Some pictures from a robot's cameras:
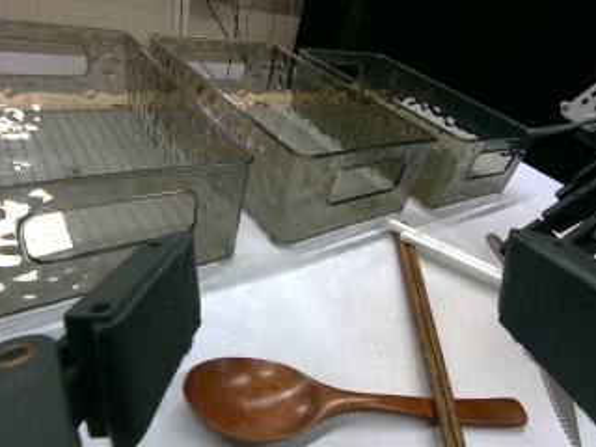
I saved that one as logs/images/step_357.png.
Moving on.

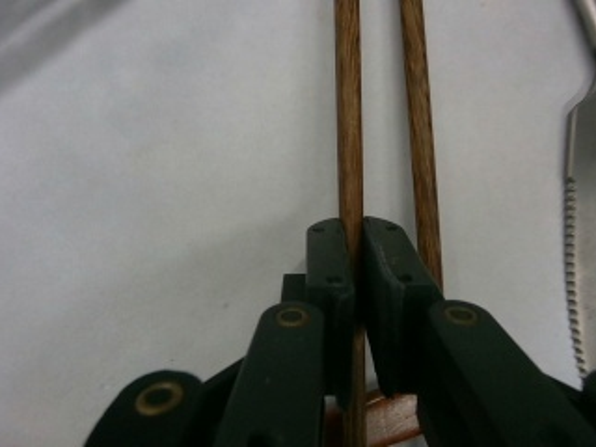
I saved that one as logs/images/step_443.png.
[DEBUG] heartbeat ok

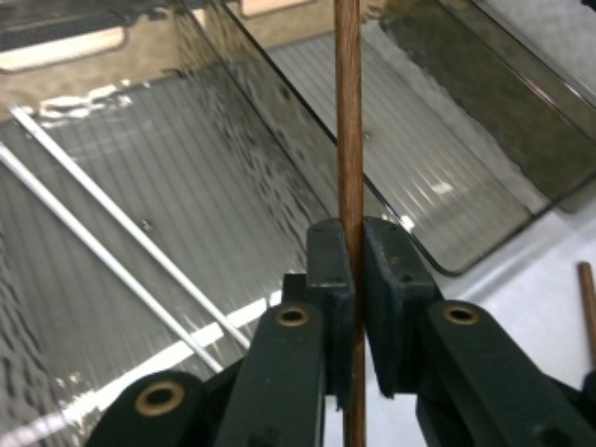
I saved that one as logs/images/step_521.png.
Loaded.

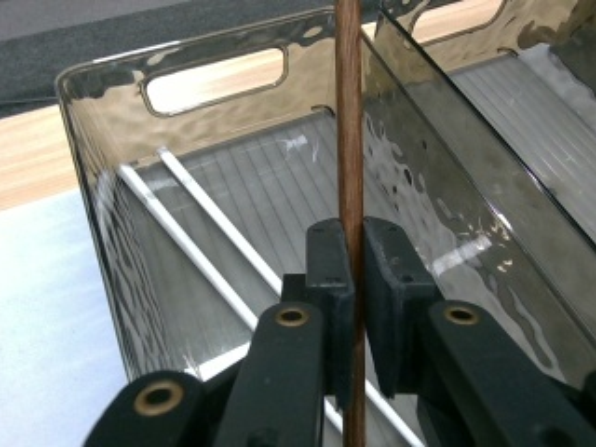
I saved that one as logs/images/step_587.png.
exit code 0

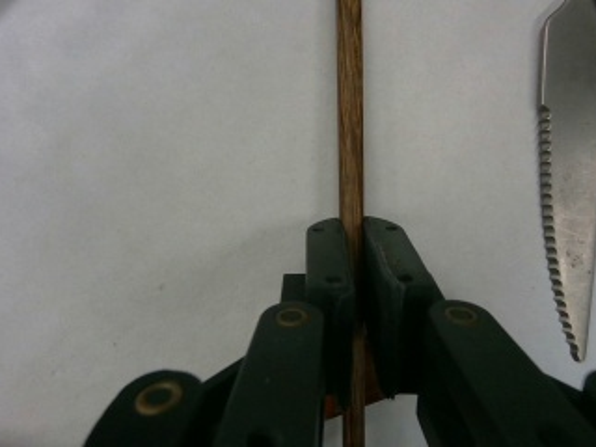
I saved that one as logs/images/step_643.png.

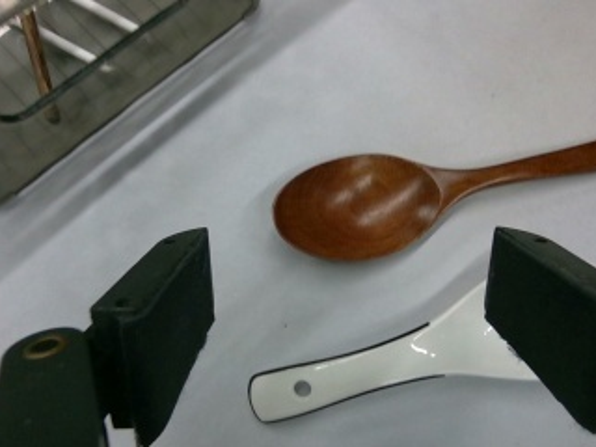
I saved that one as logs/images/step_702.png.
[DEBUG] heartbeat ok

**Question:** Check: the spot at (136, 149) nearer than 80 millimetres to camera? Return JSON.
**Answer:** {"answer": false}

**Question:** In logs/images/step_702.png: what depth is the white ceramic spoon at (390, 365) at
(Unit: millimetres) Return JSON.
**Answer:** {"answer_mm": 149}

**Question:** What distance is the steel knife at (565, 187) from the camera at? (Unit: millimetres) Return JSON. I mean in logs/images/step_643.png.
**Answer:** {"answer_mm": 109}

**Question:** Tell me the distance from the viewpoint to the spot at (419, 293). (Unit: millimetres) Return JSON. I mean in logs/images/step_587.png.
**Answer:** {"answer_mm": 73}

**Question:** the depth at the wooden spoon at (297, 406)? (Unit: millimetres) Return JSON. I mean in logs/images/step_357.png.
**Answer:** {"answer_mm": 189}

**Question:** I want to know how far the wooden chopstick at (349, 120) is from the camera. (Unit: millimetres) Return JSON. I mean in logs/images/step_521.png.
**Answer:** {"answer_mm": 92}

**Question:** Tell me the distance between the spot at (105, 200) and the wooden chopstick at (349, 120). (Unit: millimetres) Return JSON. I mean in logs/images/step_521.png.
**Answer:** {"answer_mm": 218}

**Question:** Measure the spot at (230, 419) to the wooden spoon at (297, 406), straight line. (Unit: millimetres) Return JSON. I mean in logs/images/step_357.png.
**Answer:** {"answer_mm": 31}

